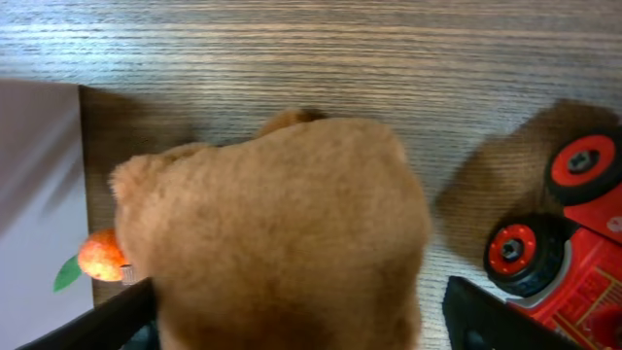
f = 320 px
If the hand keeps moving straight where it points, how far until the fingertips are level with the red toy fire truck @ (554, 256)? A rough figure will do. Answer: 0.02m forward.
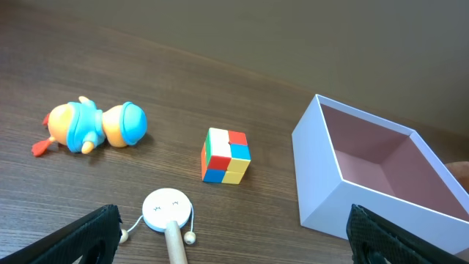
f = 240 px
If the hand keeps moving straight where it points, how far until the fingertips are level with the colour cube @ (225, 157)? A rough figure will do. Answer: 0.17m forward.
